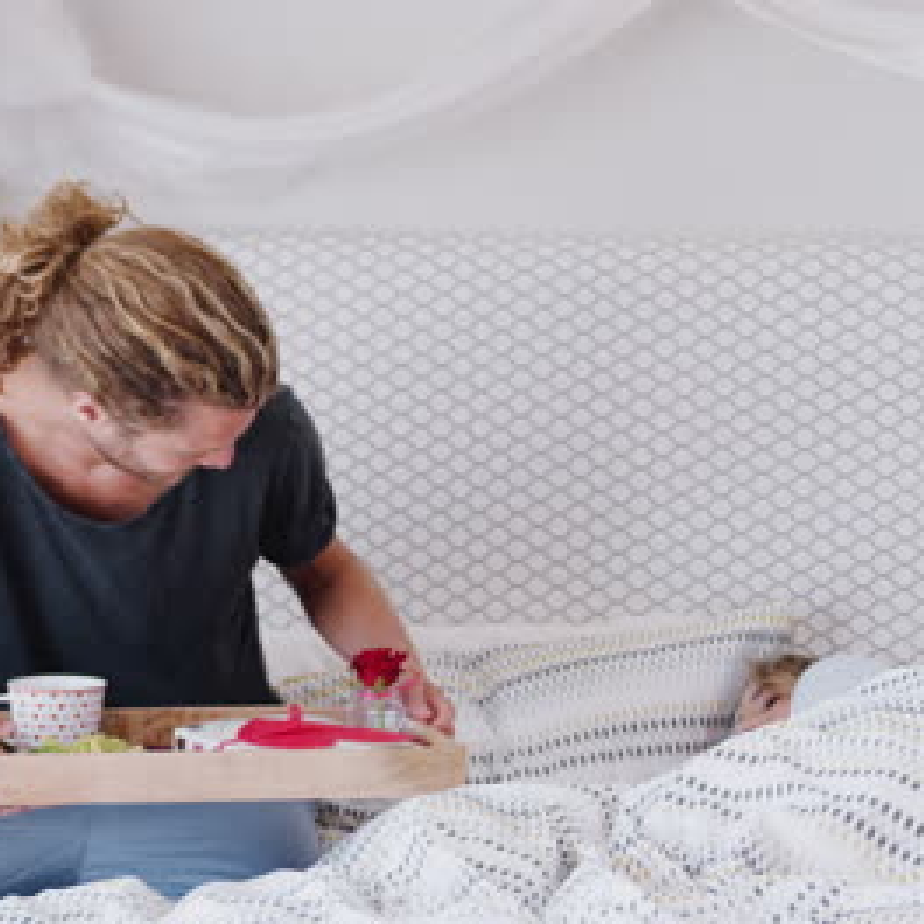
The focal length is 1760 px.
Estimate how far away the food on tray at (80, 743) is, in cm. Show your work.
Endpoints: (33, 748), (141, 747)
Real size ≈ 10.8 cm
Size in pixels = sqrt((141 - 33)^2 + (748 - 747)^2) = 108 px
Distance from the camera = focal length * real size / size in pixels = 1760 * 10.8 / 108 = 176.0 cm
